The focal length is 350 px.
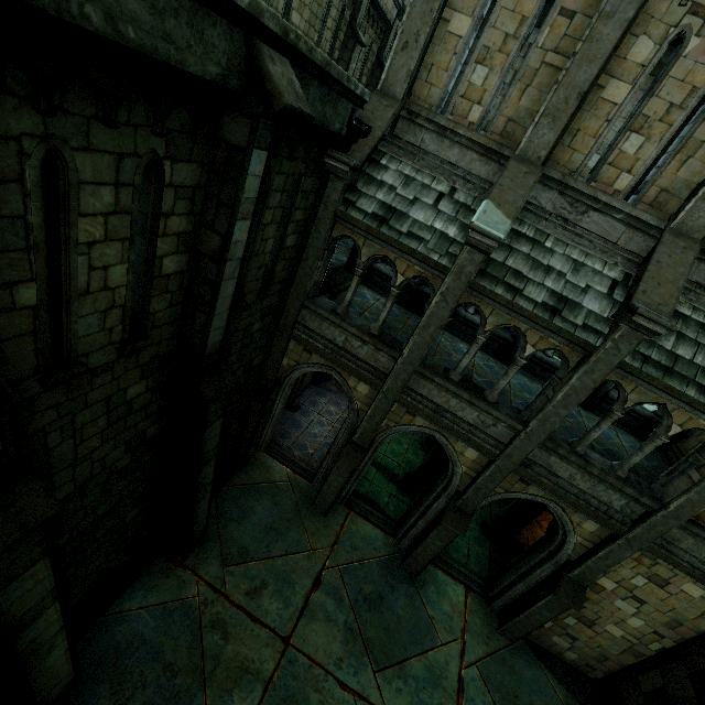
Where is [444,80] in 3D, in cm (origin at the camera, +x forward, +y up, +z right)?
(728, 561, 190)

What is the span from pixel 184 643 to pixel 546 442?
8.91 meters

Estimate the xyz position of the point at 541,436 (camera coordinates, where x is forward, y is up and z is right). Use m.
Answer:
(7.82, -1.87, 4.19)

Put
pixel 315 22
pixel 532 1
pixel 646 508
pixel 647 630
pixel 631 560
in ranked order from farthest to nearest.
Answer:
pixel 315 22 > pixel 647 630 > pixel 631 560 > pixel 646 508 > pixel 532 1

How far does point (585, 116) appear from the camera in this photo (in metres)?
6.72

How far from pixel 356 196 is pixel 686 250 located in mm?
6401

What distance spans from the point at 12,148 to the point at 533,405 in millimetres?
9103

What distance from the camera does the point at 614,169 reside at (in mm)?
6855

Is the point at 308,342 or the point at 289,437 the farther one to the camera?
the point at 289,437

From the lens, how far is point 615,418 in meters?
7.51

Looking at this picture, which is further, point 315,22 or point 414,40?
point 315,22

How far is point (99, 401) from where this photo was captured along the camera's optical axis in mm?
4930

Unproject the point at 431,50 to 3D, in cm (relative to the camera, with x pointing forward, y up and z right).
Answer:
(718, 616, 160)

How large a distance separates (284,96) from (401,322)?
9.21 meters

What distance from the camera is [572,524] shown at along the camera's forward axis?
8.69 m

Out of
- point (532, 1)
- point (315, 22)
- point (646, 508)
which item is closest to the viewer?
point (532, 1)

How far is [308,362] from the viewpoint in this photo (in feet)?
31.7

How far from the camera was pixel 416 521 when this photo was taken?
1057 cm

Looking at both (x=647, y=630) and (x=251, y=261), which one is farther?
(x=647, y=630)

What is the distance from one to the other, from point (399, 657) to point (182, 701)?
194 inches

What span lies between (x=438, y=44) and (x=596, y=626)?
14437 mm

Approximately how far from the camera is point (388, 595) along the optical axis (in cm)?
983

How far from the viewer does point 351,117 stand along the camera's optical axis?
654 cm
